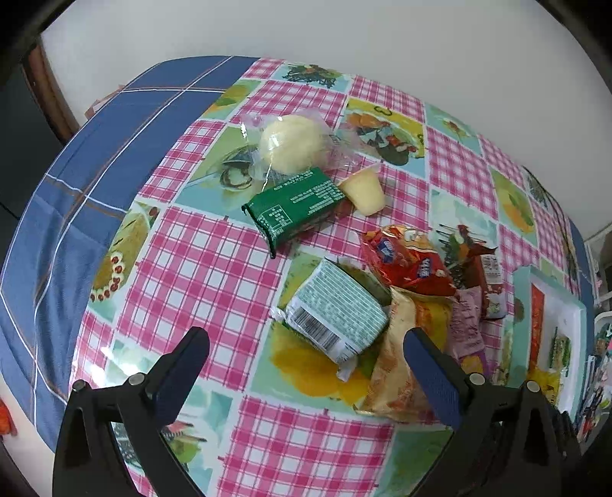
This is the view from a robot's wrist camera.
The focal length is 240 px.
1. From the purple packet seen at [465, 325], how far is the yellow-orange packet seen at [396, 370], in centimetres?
7.2 cm
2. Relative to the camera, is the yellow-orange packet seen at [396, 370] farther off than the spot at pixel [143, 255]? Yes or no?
No
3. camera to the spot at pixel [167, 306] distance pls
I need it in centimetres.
16.2 cm
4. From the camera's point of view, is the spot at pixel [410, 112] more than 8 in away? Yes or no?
Yes
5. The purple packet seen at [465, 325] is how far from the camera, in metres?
0.147 m
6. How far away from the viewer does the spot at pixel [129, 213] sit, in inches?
7.2 in
